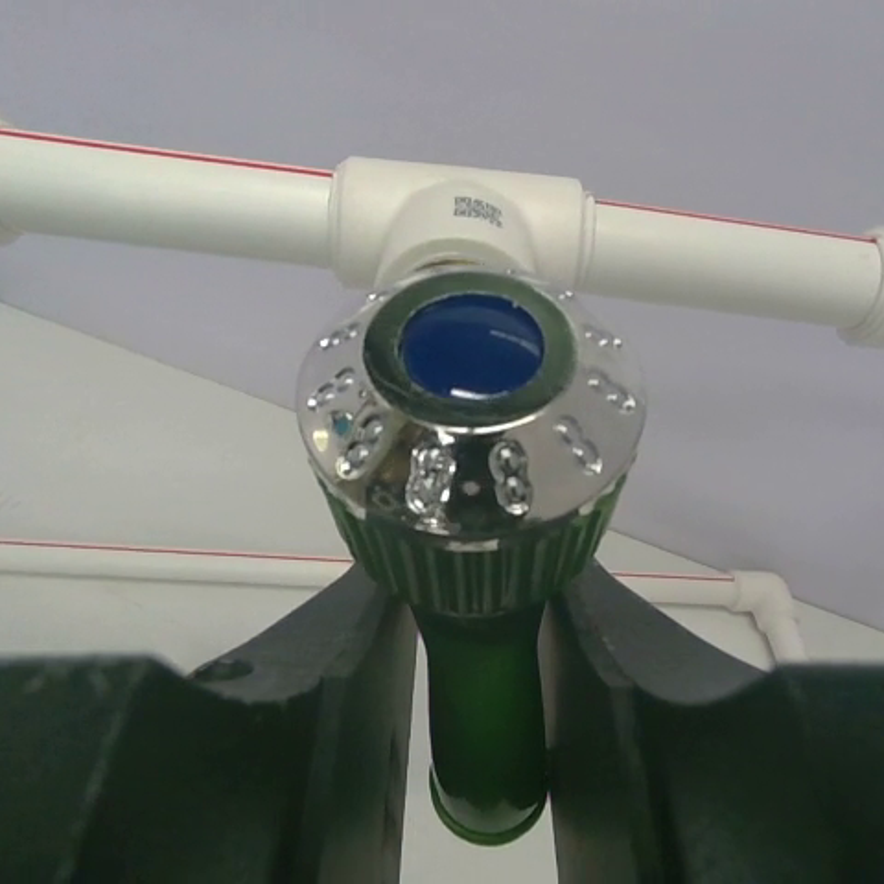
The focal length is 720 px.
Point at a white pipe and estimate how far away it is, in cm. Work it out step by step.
Location: (54, 185)
Endpoints: (152, 244), (164, 151)
Apparent span = √((164 − 152)² + (244 − 151)²) = 94 px
True span ≈ 2.4 cm
Depth = focal length × true span / apparent span = 720 × 2.4 / 94 = 18.4 cm
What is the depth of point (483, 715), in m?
0.107
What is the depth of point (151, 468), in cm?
63.8
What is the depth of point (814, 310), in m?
0.211
